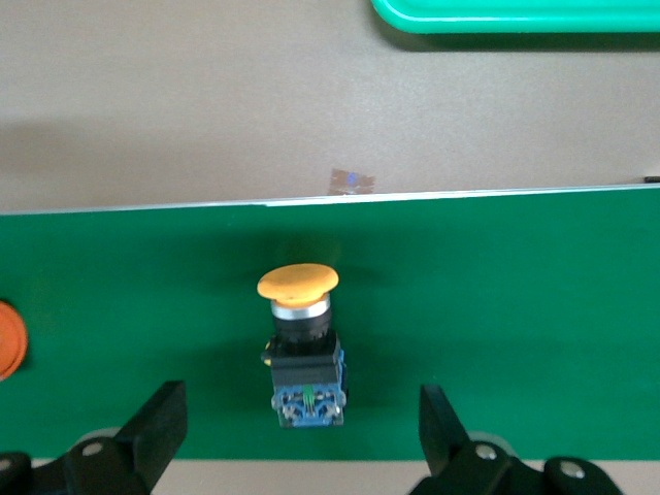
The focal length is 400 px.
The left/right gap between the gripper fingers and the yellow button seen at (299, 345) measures 0.4 cm to the left.
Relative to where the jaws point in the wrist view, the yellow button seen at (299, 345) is 1.5 cm up.
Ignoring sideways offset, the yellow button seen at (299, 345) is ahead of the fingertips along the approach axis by 1.6 cm.
